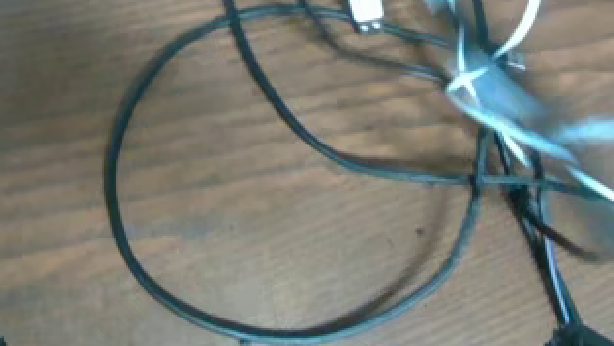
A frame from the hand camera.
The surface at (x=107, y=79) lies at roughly 30.0 centimeters from the camera.
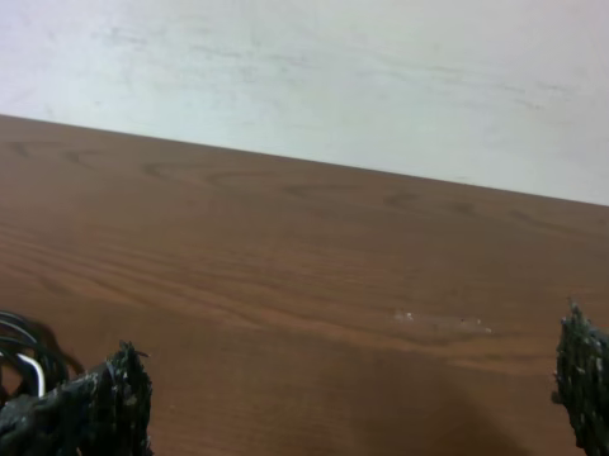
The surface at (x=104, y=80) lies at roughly 63.6 centimeters from the camera.
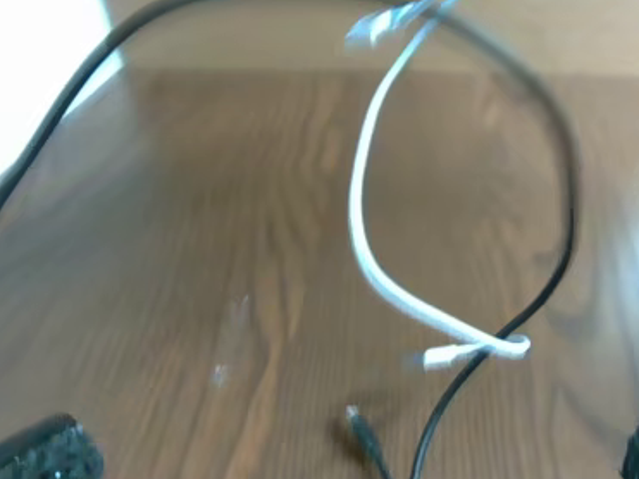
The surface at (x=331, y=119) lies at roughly 67.3 centimeters from the camera.
